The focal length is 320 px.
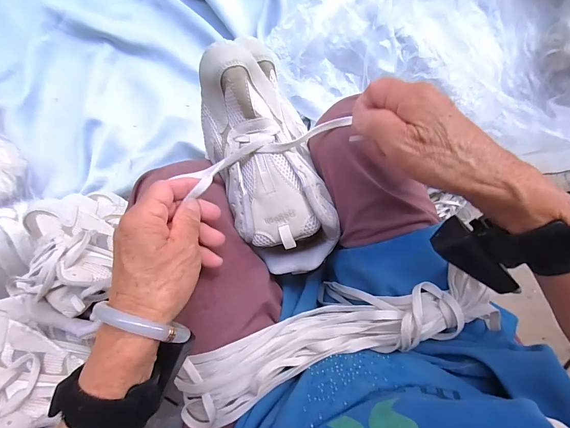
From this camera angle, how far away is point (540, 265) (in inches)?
8.43

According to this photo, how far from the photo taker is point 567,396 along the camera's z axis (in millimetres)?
290

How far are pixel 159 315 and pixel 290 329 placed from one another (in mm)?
148

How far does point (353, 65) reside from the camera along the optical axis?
0.678m

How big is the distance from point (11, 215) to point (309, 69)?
63.5 cm

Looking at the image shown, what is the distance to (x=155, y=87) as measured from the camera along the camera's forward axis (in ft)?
2.360

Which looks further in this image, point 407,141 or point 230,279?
point 230,279

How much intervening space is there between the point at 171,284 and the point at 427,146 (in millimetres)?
193

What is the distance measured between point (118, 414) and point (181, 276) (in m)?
0.094

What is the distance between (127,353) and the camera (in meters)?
0.197

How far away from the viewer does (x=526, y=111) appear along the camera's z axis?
54.6cm

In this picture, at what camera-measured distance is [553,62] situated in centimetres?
70.2

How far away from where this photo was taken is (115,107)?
26.88 inches

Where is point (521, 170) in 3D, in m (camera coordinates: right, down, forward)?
(0.148, -0.027, 0.199)

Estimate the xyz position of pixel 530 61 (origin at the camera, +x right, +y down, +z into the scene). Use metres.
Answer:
(0.554, -0.344, 0.714)

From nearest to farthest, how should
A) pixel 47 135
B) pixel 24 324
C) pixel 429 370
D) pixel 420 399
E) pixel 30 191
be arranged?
1. pixel 420 399
2. pixel 429 370
3. pixel 24 324
4. pixel 30 191
5. pixel 47 135

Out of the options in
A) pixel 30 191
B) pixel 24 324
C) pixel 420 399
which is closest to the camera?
pixel 420 399

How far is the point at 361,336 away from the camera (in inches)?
11.79

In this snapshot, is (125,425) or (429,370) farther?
(429,370)

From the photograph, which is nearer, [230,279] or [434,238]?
[434,238]

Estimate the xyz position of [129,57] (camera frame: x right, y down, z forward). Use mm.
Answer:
(-348, -350, 709)

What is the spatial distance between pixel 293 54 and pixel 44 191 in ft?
1.956

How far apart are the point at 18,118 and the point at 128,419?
72.6cm
